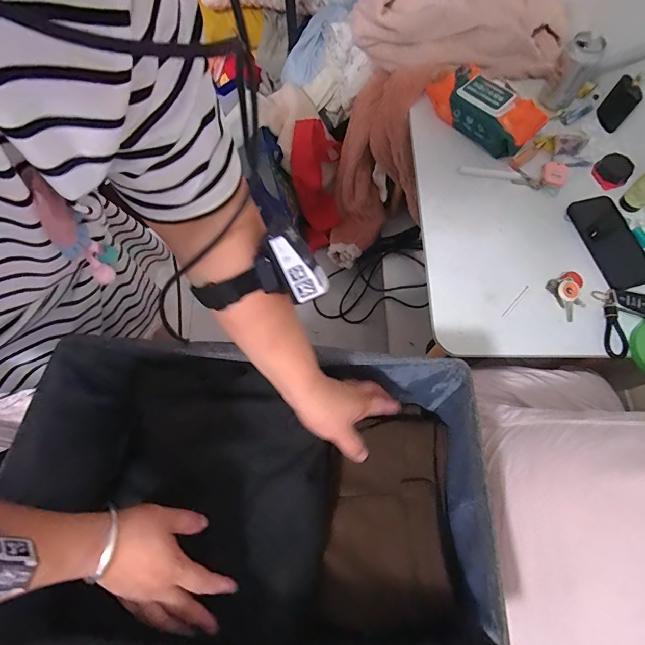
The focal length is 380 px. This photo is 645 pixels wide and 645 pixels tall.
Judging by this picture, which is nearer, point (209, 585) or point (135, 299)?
point (209, 585)

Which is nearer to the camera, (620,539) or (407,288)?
(620,539)

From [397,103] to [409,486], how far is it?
74.6 centimetres

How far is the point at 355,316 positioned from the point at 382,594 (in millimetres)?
782

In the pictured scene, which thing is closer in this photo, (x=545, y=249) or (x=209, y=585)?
(x=209, y=585)

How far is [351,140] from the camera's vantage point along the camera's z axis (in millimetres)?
999

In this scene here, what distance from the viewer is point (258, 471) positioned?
1.552ft

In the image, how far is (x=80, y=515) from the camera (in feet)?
1.11

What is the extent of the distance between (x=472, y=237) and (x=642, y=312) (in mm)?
273

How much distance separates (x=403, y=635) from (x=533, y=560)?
0.507ft

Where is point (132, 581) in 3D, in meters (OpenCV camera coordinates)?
(-0.175, 0.237, 0.353)

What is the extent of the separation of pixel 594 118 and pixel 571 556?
0.79 metres

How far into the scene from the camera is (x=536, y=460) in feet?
1.37

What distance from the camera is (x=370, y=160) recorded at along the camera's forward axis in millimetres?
969

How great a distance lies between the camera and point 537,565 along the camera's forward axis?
388mm

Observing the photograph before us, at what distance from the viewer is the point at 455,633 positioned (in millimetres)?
390

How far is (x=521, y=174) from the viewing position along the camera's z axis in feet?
2.27

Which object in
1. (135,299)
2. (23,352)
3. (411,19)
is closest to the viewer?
(23,352)

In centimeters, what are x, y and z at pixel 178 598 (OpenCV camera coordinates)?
(-13.9, 26.7, 37.3)

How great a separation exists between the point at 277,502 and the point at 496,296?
442mm

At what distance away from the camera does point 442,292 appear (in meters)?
0.61

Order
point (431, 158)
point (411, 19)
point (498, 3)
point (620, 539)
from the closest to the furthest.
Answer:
point (620, 539) < point (431, 158) < point (411, 19) < point (498, 3)

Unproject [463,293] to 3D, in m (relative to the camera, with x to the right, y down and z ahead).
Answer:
(0.223, -0.045, 0.612)
